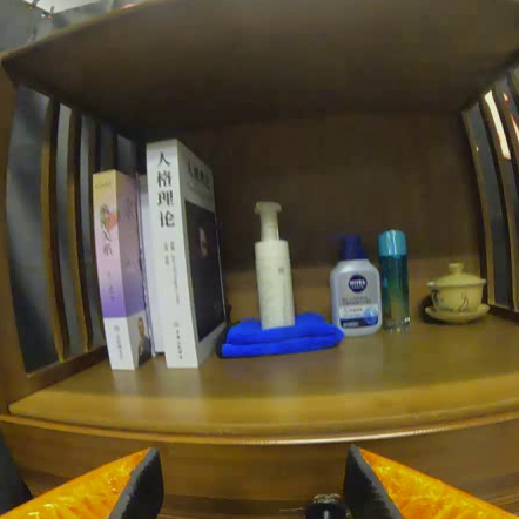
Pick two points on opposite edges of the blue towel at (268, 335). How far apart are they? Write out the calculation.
Actual span ≈ 12.6 cm
Edges: (224, 340), (337, 328)
Span in the image = sqrt((337 - 224)^2 + (340 - 328)^2) = 114 px
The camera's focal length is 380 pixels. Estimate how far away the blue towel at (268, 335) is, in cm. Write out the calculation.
Distance from the camera = focal length * actual span / span in the image = 380 * 12.6 / 114 = 42.0 cm
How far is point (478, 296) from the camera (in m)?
0.45
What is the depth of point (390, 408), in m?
0.24
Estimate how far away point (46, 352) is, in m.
0.77
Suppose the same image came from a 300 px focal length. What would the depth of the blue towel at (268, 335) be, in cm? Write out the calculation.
Distance from the camera = focal length * actual span / span in the image = 300 * 12.6 / 114 = 33.2 cm
